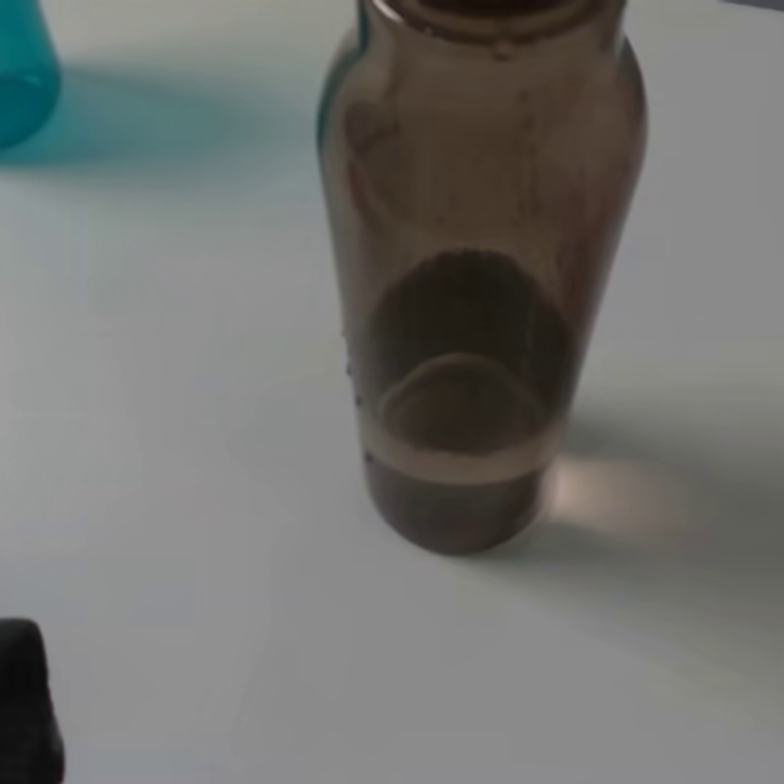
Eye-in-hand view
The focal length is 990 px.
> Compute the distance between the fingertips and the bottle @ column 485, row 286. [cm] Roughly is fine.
About 10cm
